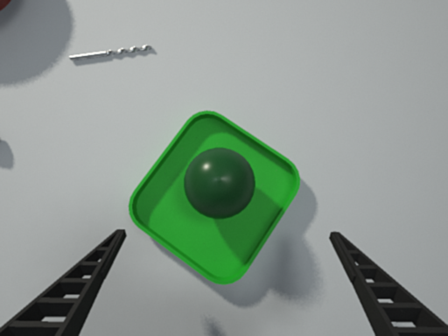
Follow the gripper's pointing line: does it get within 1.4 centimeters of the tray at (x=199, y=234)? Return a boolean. False
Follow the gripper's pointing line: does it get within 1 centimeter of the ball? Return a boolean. False
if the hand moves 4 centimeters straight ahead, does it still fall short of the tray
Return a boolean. False
